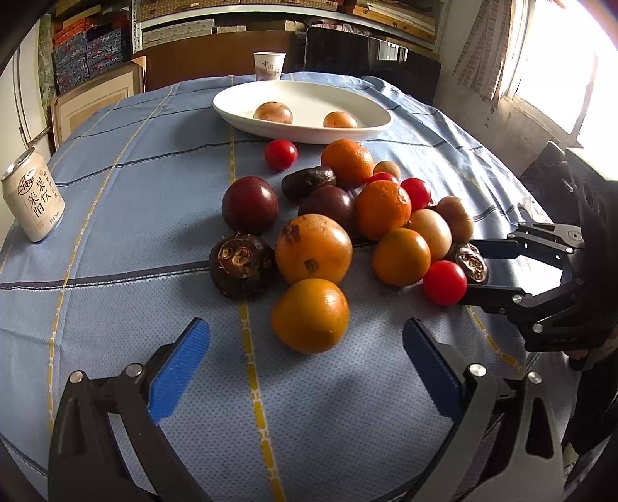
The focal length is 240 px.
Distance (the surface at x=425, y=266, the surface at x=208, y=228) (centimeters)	15.5
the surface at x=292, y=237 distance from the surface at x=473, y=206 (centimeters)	25.5
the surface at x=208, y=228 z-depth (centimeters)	16.9
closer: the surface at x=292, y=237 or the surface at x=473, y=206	surface at x=292, y=237
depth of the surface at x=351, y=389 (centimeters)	10.9
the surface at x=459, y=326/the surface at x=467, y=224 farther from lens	surface at x=467, y=224
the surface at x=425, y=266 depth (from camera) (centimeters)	13.7
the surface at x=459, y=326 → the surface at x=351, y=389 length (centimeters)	9.0
